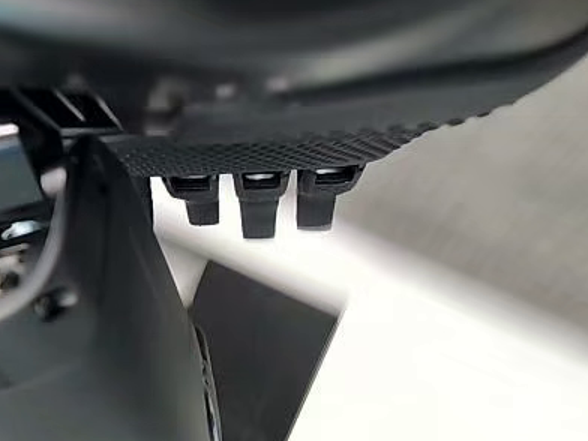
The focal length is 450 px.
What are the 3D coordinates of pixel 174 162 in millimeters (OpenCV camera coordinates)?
(-22, -11, 83)

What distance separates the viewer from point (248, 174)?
109mm

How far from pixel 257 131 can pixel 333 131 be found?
0.012 metres

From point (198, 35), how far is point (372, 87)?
0.021 metres

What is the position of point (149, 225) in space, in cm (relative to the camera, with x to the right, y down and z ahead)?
(-2.4, 0.1, 7.4)

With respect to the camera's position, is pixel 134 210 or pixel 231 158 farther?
pixel 231 158

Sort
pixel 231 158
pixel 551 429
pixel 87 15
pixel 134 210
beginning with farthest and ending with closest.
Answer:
pixel 551 429 > pixel 231 158 > pixel 134 210 > pixel 87 15

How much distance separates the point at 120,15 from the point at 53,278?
2.8 centimetres

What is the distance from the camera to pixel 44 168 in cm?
5.1

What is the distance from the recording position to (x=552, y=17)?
2.18 inches

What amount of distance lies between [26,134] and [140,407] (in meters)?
0.041

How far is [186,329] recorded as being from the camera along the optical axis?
3.09 inches

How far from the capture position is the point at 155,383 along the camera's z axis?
0.065 meters

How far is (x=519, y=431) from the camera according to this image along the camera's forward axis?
34.5 centimetres

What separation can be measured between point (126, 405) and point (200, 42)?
0.161ft

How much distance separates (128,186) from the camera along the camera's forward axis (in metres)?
0.064

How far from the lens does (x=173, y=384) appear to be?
70 millimetres

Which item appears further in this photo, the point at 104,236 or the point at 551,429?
the point at 551,429

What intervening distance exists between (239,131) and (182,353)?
0.127 feet

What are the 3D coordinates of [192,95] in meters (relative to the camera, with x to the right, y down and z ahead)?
(-0.012, -0.014, 0.054)

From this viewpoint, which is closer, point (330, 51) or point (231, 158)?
point (330, 51)

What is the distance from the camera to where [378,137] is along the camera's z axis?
0.253 ft

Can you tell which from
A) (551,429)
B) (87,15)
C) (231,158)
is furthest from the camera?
(551,429)
